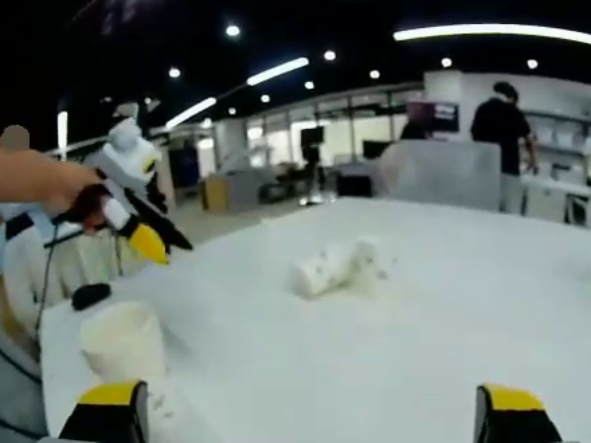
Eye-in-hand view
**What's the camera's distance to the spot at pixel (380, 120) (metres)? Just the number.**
5.53

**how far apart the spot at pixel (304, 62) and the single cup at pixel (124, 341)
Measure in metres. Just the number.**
4.64

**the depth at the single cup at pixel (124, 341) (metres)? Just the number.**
0.16

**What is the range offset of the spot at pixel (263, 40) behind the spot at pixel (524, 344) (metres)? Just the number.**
3.36

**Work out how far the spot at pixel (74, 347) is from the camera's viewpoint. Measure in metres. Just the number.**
0.31

